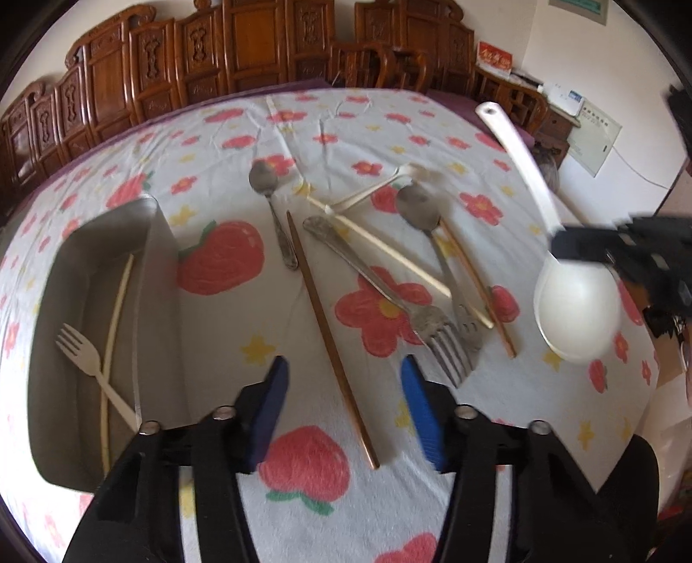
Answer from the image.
In this photo, of point <280, 266> and point <403, 112>, the one closer to the camera is point <280, 266>.
Comparing point <511, 251> with point <482, 353>, the object at greater depth is point <511, 251>.
Looking through the camera, point <406, 302> is about 18.1 cm away.
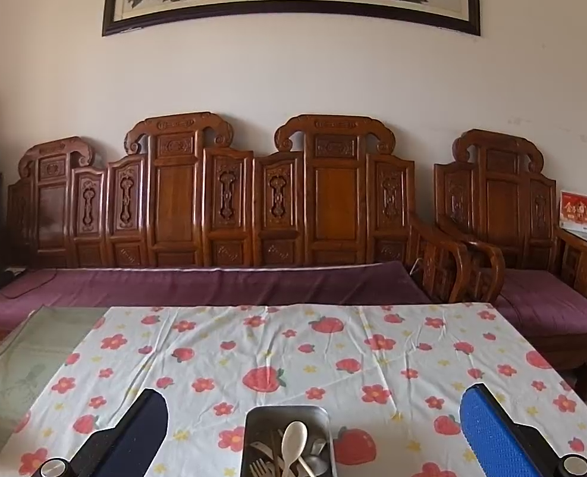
In this photo, of point <394, 32> and point <167, 335>, the one closer to the camera is point <167, 335>.
Comparing point <241, 79> with point <237, 371>, the object at greater depth is point <241, 79>.
Looking through the camera, point <450, 166> is about 153.6 cm away.
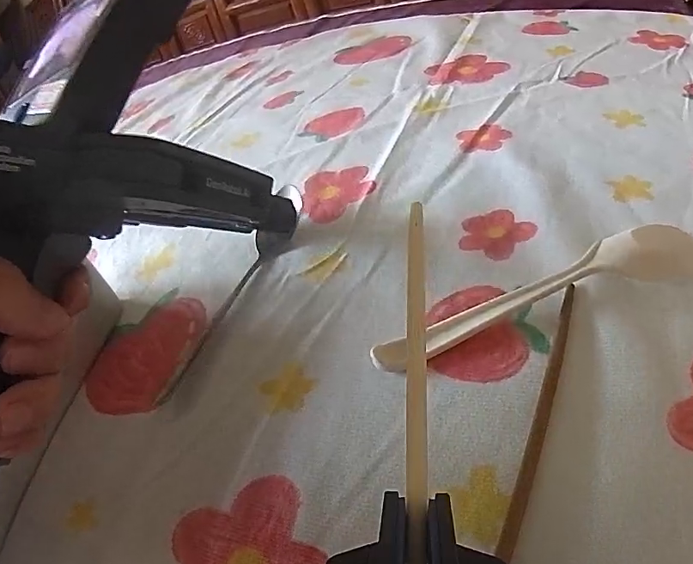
In this photo, of point <332, 187> and point <541, 44>, the one closer to the camera is point <332, 187>.
Comparing point <461, 67> with point <152, 419>, the object at greater depth is point <461, 67>.
Looking through the camera, point <135, 304> is about 29.6 cm away.
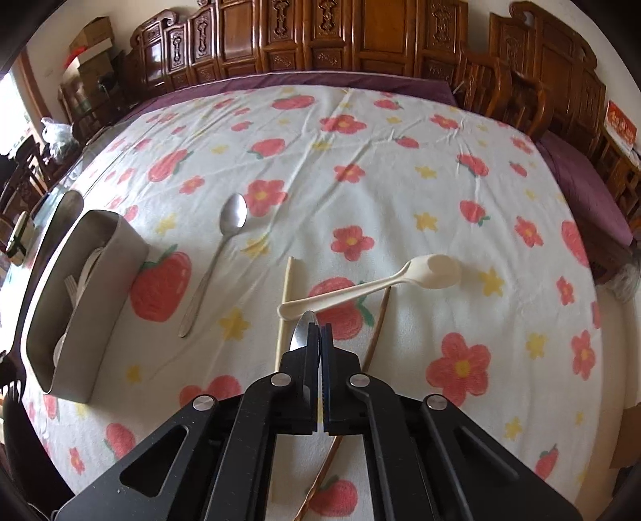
In this photo, of point <456, 119> and point <359, 192>, the one closer to the camera is point <359, 192>.
Comparing point <199, 122> with point <260, 278>, the object at greater depth is point <199, 122>.
Looking through the camera, point <130, 221> is about 25.3 cm away.
